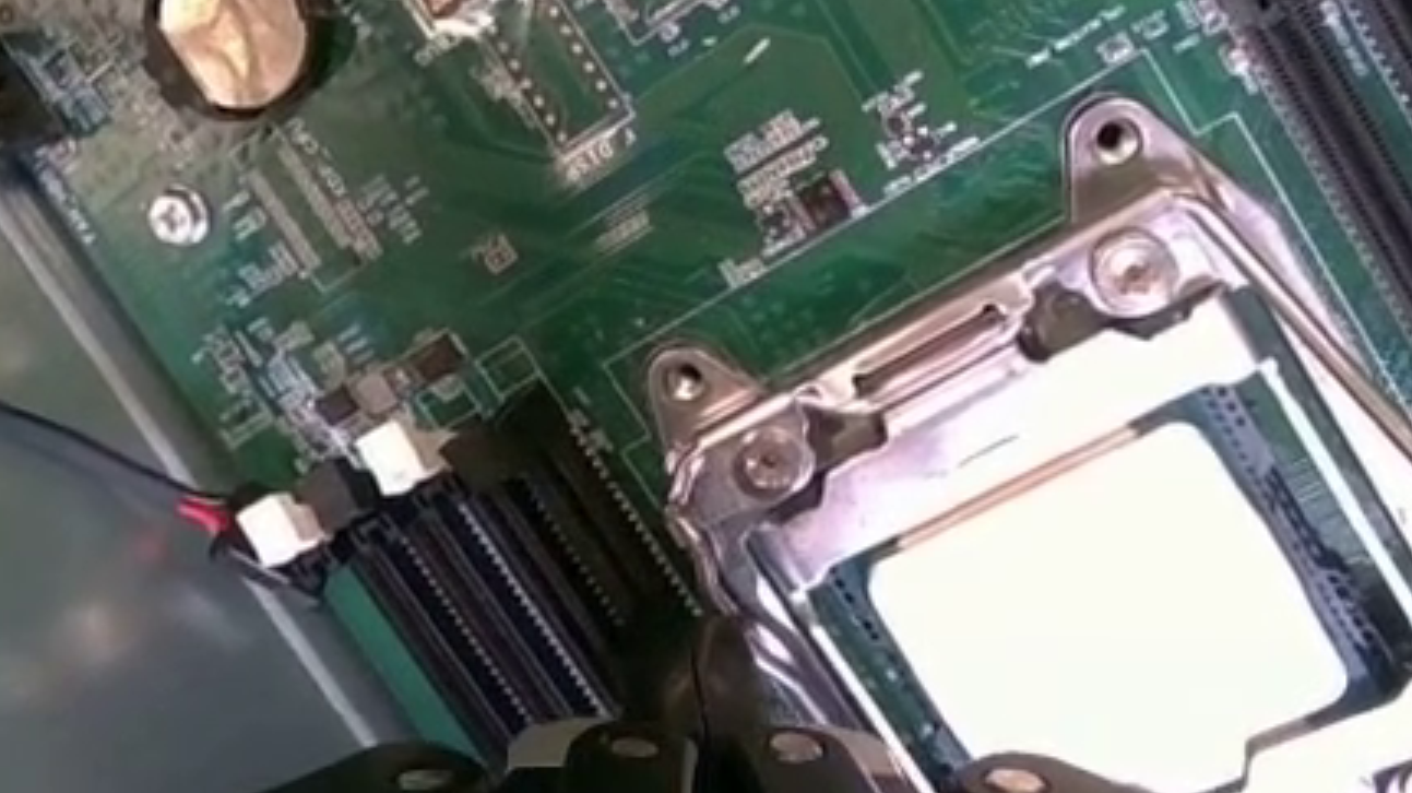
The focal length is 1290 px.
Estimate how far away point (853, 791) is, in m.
0.105
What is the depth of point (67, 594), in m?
0.150
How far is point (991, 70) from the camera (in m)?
0.142
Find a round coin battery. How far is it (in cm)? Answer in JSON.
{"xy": [234, 24], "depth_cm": 15.7}
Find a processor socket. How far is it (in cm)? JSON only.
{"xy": [1112, 276], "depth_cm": 13.8}
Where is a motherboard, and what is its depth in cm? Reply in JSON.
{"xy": [620, 103], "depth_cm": 15.3}
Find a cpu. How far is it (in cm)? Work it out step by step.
Location: (1112, 607)
Edges: (951, 726), (1279, 549)
Span in the image = √((1279 - 951)² + (726 - 549)²) = 373 px
Physical span ≈ 4.3 cm
Distance = focal length × physical span / span in the image = 1290 × 4.3 / 373 = 14.9 cm
